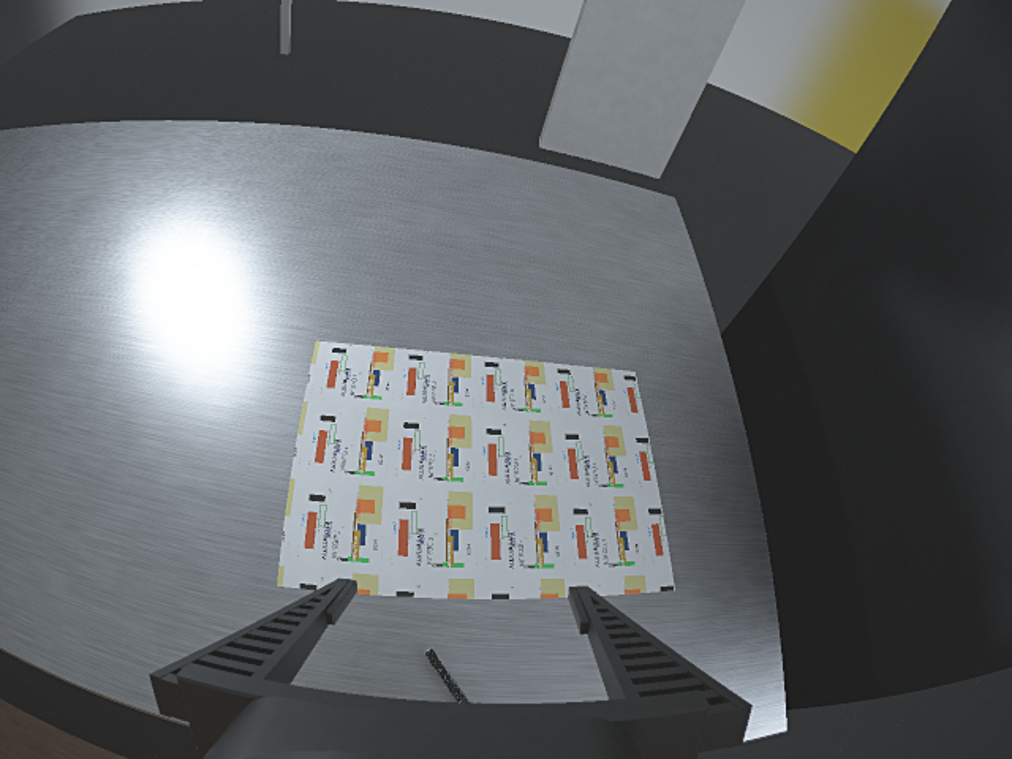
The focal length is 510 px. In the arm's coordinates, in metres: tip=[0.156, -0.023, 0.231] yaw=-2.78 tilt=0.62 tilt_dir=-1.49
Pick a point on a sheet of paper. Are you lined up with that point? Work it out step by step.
Sheet of paper: pixel (472, 478)
Spot straight below the gripper: (419, 642)
Offset right in the image ≈ 0.031 m
Offset up in the image ≈ 0.126 m
Image right, in the arm's axes = (cos(yaw), sin(yaw)) = (cos(-2.78), sin(-2.78)) = (-0.935, -0.354)
Image up, in the arm's axes = (-sin(yaw), cos(yaw)) = (0.354, -0.935)
Move = offset right × image right + offset up × image up = 0.031 × (-0.935, -0.354) + 0.126 × (0.354, -0.935) = (0.016, -0.129) m
New position = tip + move = (0.156, -0.023) + (0.016, -0.129) = (0.172, -0.152) m
Distance to move = √(0.016² + (-0.129)²) = 0.130 m
Lined up (within 0.02 m)? 0.130 ≥ 0.02, so no
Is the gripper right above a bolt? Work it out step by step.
Bolt: pixel (446, 677)
Spot straight below the gripper: (419, 642)
Offset right in the image ≈ 0.018 m
Offset up in the image ≈ -0.024 m
Image right, in the arm's axes = (cos(yaw), sin(yaw)) = (cos(-2.78), sin(-2.78)) = (-0.935, -0.354)
Image up, in the arm's axes = (-sin(yaw), cos(yaw)) = (0.354, -0.935)
Move = offset right × image right + offset up × image up = 0.018 × (-0.935, -0.354) + (-0.024) × (0.354, -0.935) = (-0.025, 0.016) m
New position = tip + move = (0.156, -0.023) + (-0.025, 0.016) = (0.131, -0.007) m
Distance to move = √((-0.025)² + 0.016²) = 0.030 m
Lined up (within 0.02 m)? 0.030 ≥ 0.02, so no
